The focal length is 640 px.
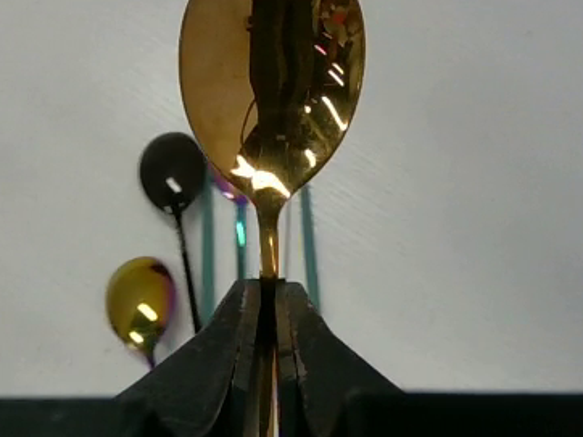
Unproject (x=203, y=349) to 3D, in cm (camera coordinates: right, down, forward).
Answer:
(-1.4, 2.0, 9.8)

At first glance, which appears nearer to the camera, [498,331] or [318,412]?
[318,412]

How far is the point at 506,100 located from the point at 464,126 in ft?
0.094

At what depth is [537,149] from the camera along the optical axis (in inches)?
14.04

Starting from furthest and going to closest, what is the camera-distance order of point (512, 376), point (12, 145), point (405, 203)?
1. point (12, 145)
2. point (405, 203)
3. point (512, 376)

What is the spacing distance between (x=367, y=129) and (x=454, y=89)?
0.056 metres

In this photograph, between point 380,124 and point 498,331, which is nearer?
point 498,331

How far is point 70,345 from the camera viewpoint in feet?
1.143

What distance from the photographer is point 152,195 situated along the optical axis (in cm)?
35.1

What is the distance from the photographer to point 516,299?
1.113 feet

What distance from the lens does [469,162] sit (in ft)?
1.173

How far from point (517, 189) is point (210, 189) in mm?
171

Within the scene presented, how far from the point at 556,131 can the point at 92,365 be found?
0.945 feet

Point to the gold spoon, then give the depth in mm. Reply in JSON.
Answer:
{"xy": [272, 63], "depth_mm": 134}

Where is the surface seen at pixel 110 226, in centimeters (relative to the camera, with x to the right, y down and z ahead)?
(-10.4, 0.5, 36.2)

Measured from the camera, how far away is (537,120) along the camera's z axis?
36.0 centimetres

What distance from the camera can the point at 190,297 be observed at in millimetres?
344

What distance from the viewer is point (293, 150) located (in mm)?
143
